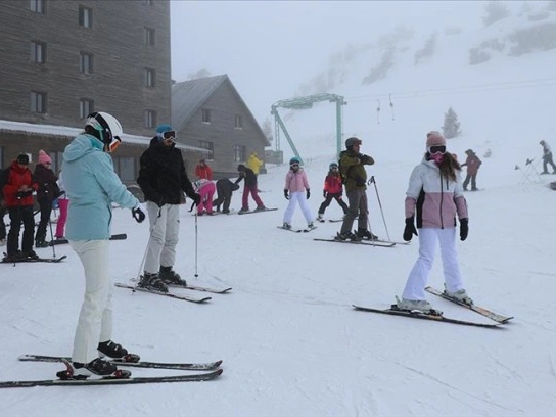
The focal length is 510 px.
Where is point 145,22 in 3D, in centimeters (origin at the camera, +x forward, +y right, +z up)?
(3089, -814, 1141)

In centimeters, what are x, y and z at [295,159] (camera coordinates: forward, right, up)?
(1266, 45, 122)

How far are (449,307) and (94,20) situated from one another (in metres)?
27.9

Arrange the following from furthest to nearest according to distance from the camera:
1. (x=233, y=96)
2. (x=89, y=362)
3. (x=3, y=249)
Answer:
(x=233, y=96)
(x=3, y=249)
(x=89, y=362)

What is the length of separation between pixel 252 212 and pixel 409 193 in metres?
11.4

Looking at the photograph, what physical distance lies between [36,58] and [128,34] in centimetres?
615

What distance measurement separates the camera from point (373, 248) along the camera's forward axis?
9637mm

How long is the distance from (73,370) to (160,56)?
30.6 metres

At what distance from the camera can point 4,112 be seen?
2384 cm

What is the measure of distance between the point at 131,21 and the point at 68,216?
96.3 feet

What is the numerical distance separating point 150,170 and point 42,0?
24439 millimetres

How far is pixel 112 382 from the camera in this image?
3.71m

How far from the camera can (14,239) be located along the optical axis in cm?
877

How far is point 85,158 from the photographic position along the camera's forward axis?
379 centimetres

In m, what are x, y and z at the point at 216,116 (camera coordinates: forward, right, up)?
(36.16, -4.44, 6.64)

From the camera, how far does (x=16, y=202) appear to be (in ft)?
28.3

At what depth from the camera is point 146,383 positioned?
3749 mm

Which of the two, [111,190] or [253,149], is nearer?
[111,190]

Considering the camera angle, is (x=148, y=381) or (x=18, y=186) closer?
(x=148, y=381)

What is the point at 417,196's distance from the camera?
217 inches

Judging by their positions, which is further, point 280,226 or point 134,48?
point 134,48

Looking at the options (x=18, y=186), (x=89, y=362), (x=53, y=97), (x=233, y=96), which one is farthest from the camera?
(x=233, y=96)

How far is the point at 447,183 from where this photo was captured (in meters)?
5.46
